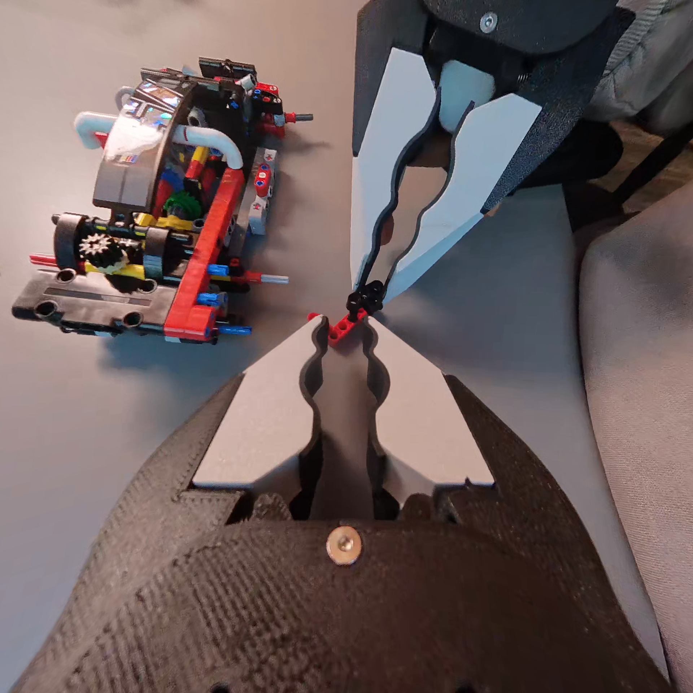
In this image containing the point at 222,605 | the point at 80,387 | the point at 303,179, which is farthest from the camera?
the point at 303,179

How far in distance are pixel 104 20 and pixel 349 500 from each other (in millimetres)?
487

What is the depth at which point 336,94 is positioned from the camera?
277 mm

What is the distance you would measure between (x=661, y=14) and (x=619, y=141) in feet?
0.43

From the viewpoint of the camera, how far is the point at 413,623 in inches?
1.65

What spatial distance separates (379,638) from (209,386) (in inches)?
5.48

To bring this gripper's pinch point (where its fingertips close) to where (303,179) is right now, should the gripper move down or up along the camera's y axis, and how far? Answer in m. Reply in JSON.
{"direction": "up", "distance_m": 0.115}

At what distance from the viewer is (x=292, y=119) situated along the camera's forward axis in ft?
0.75

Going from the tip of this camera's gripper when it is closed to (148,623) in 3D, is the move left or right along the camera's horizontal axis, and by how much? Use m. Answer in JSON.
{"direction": "left", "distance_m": 0.028}

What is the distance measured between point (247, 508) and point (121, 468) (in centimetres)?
11.3

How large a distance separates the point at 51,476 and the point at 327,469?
12.4 centimetres

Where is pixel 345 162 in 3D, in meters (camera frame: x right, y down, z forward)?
(-0.001, -0.151, 0.239)

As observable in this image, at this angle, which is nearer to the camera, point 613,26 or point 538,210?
point 613,26

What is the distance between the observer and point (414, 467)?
0.07m

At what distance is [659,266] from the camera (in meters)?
0.16

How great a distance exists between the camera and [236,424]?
0.253ft

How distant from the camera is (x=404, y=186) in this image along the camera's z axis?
235 mm

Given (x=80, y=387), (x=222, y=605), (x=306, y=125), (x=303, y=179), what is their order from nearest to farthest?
(x=222, y=605)
(x=80, y=387)
(x=303, y=179)
(x=306, y=125)

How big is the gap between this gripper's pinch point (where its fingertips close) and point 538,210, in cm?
20.3

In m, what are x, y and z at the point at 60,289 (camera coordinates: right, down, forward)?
(-0.116, -0.023, 0.117)

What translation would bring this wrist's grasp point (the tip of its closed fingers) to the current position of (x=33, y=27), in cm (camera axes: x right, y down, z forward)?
(-29.1, -28.2, 11.8)

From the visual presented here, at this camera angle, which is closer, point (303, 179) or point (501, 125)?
point (501, 125)

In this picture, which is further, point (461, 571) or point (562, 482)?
point (562, 482)

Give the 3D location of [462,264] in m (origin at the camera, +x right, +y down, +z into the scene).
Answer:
(0.082, -0.059, 0.207)

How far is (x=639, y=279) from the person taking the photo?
168 millimetres

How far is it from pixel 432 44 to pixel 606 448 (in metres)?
0.21

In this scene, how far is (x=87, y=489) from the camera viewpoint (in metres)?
0.13
